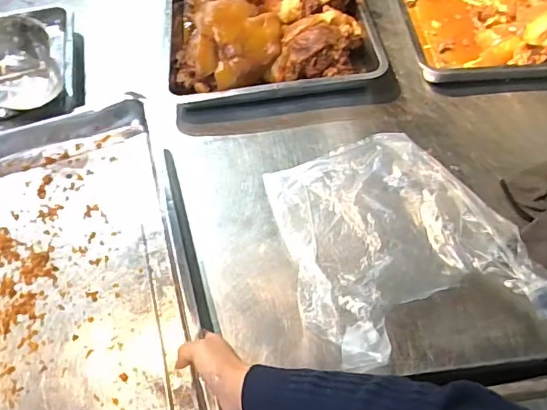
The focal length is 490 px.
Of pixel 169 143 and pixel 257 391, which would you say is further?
pixel 169 143

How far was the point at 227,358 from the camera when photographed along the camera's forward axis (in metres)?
0.526

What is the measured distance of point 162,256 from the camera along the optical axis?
2.231 feet

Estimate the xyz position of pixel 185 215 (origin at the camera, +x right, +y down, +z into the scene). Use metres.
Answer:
(-0.130, 0.015, 0.732)

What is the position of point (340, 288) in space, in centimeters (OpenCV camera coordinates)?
(9.0, 10.9, 65.5)

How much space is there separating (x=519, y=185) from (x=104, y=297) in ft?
2.016

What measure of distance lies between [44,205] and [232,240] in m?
0.292

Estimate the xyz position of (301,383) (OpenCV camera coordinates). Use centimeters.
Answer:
(2.6, 16.2, 45.7)

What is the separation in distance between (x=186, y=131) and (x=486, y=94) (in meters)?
0.541

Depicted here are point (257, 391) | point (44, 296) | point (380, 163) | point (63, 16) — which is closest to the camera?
point (257, 391)

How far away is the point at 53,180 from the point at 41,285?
0.179 m

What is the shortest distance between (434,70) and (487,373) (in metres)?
0.518

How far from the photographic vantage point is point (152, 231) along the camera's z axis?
70.4 cm

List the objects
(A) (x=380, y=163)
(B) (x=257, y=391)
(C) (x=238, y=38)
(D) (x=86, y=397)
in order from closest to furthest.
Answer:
(B) (x=257, y=391) → (D) (x=86, y=397) → (A) (x=380, y=163) → (C) (x=238, y=38)

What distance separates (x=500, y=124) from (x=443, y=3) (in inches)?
14.57

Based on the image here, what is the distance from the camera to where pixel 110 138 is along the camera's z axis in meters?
0.828

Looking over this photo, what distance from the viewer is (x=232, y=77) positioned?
0.832 metres

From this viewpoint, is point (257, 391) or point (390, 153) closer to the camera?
point (257, 391)

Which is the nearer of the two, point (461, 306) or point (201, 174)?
point (461, 306)

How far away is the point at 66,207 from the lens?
74.8cm

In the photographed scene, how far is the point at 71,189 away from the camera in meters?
0.770

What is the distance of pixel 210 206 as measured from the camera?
0.748 metres

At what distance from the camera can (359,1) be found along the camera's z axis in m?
0.959
